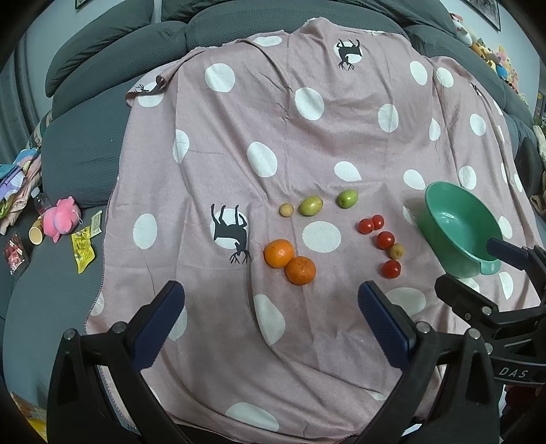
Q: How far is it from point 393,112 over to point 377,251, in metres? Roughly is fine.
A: 0.33
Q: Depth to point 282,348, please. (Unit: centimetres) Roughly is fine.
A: 21
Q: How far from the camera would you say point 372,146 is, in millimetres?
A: 431
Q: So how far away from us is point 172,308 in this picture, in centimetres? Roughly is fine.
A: 9
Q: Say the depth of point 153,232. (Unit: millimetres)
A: 347
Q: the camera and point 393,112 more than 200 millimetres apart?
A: Yes.
